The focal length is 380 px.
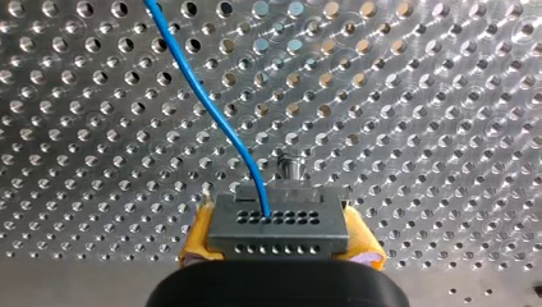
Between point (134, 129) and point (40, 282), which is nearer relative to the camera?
point (134, 129)

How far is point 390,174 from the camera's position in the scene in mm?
271

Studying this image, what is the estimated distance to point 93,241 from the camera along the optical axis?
12.35 inches

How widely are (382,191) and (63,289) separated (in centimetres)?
29.0

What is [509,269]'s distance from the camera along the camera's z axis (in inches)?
12.28

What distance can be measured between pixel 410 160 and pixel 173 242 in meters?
0.193

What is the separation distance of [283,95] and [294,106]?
0.035 ft

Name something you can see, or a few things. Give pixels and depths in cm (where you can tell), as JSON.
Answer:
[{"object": "grey connector", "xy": [278, 221], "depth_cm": 11.8}, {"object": "blue cable", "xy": [211, 104]}]

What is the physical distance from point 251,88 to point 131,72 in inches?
2.98

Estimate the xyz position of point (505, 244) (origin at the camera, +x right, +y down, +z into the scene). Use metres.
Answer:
(0.180, 0.062, 0.299)

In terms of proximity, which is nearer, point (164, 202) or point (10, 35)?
point (10, 35)

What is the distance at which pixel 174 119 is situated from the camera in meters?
0.256

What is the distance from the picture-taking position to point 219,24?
225 mm

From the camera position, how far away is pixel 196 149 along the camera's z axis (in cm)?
26.7

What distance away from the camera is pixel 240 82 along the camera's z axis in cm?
24.1

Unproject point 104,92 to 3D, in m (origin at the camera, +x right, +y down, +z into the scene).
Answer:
(-0.108, -0.046, 0.248)

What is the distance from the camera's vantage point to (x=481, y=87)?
23.7cm

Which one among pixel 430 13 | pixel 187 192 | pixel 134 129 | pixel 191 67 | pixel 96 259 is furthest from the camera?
pixel 96 259
